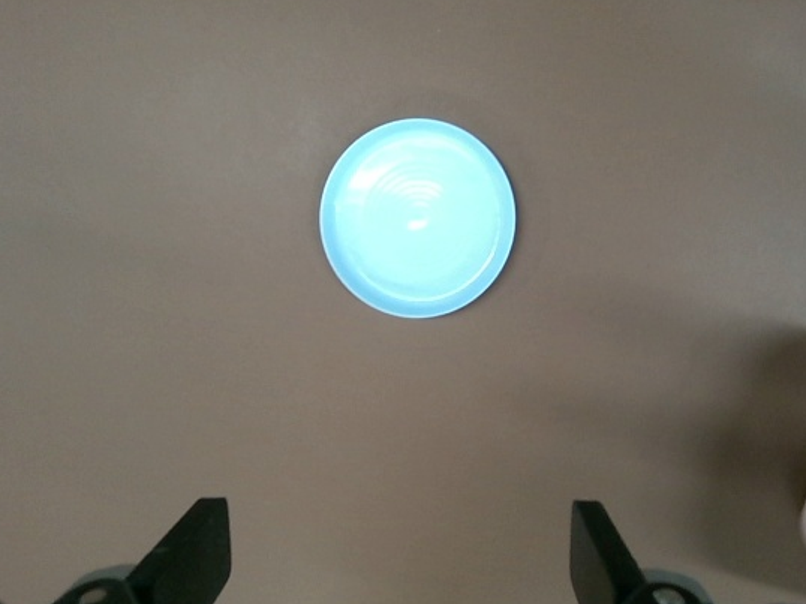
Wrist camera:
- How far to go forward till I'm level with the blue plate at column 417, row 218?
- Looks like 0.405 metres.
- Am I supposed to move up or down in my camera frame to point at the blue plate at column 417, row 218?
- Direction: up.
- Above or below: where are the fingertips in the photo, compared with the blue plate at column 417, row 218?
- The fingertips appear below the blue plate at column 417, row 218 in the photo.
